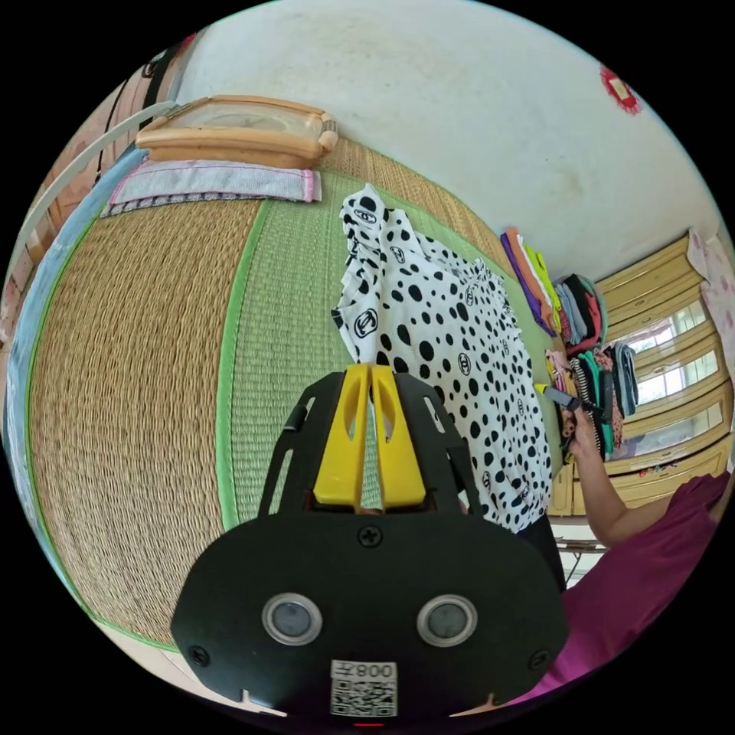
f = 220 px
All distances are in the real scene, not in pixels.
* **point-to-point distance the spot at pixel x=236, y=379–the spot at pixel x=530, y=228:** 132.1 centimetres
* **the spot at pixel x=530, y=228 depth from viewpoint:** 75.2 centimetres
* **the spot at pixel x=220, y=237 depth estimate:** 20.0 centimetres
* **farther item, the spot at pixel x=543, y=307 vs the spot at pixel x=272, y=308:** the spot at pixel x=543, y=307
* **the spot at pixel x=552, y=407 depth from viewpoint:** 59.3 centimetres
* **3D dist the spot at pixel x=272, y=308 to the spot at pixel x=381, y=348:** 13.9 centimetres
* **the spot at pixel x=381, y=348 depth beyond the spot at pixel x=236, y=379:** 8.7 centimetres
